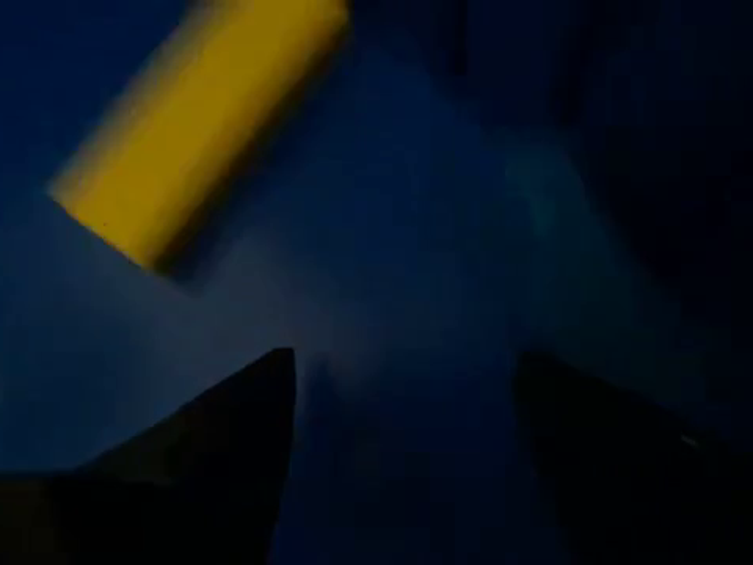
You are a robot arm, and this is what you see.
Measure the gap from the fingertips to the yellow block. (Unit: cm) 8.3 cm
